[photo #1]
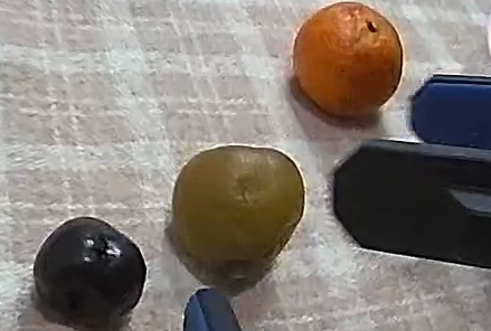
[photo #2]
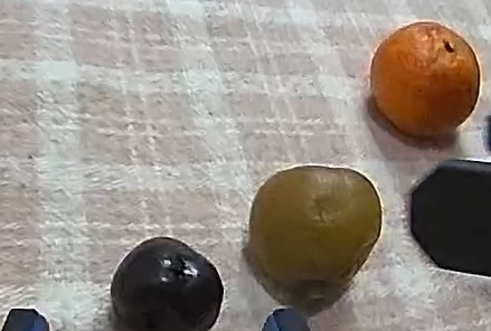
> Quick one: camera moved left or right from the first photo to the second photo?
Left
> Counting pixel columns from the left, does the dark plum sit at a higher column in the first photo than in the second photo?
No
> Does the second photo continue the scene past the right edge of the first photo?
No
